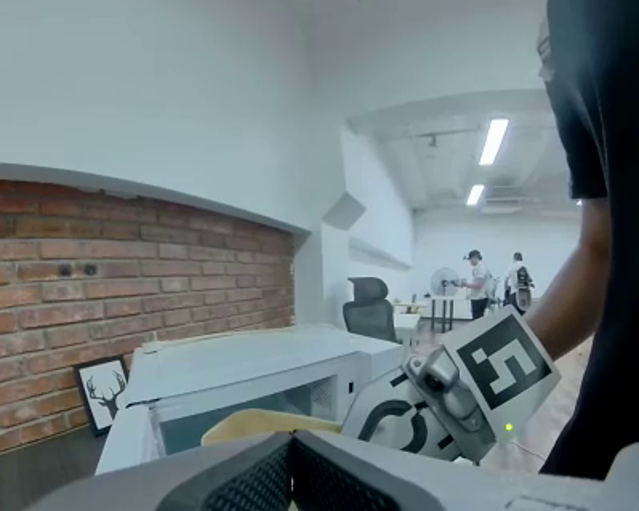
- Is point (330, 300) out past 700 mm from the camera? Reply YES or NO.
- YES.
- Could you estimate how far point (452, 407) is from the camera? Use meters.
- I'd estimate 0.146 m.
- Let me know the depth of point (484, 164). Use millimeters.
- Looks like 4115 mm.
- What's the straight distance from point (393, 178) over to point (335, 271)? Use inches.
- approx 153.2 in
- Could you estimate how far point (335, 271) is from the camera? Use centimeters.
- Depth: 147.3 cm.
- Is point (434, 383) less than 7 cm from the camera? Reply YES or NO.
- NO.
